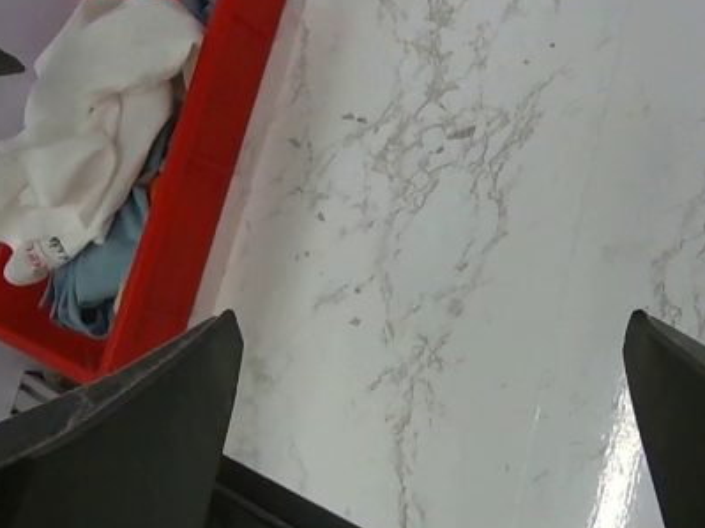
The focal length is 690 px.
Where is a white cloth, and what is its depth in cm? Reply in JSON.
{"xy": [59, 181], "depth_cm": 59.5}
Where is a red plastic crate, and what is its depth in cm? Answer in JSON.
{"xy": [165, 278], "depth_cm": 62.1}
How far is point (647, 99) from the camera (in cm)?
44.9
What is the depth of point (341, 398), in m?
0.531
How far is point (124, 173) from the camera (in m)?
0.622
